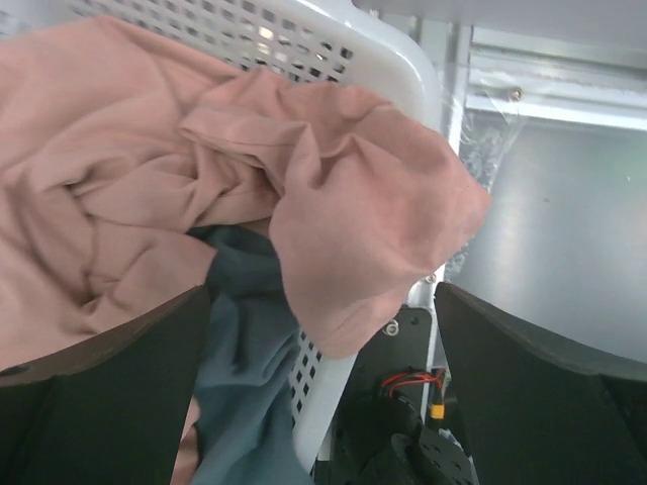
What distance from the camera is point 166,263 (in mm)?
208

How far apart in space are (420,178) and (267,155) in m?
0.078

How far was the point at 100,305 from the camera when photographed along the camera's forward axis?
0.679 feet

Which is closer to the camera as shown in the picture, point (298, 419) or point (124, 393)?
point (124, 393)

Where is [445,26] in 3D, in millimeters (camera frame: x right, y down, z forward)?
(88, -159, 286)

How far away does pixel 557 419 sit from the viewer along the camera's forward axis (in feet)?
0.236

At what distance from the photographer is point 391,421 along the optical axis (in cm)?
26.6

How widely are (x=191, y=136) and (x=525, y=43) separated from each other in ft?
0.848

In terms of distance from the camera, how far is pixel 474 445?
11.3cm

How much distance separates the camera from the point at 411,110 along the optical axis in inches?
7.69

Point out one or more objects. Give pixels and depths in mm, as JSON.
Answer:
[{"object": "pink t-shirt", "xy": [202, 172], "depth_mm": 206}]

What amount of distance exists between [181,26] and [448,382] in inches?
12.89

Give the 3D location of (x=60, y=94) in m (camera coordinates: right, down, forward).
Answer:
(-0.144, -0.082, 0.213)

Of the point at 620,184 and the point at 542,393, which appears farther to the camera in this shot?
the point at 620,184

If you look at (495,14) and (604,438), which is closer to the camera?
(604,438)

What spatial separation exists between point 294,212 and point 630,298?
328 millimetres

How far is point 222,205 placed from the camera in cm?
21.3

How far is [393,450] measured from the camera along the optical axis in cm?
20.4
